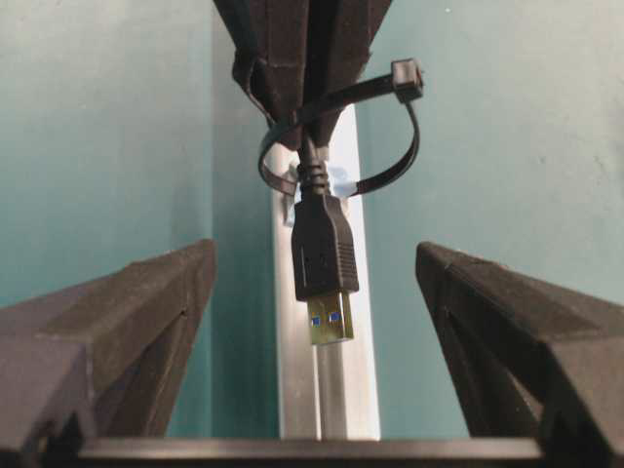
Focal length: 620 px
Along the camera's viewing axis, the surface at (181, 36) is 0.252 meters out.
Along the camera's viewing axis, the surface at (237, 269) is 0.224 meters out.
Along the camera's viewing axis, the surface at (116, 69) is 0.245 meters out.
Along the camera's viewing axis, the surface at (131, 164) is 0.233 meters out.
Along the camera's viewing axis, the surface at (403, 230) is 0.236 meters out.
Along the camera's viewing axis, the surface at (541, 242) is 0.239 meters out.
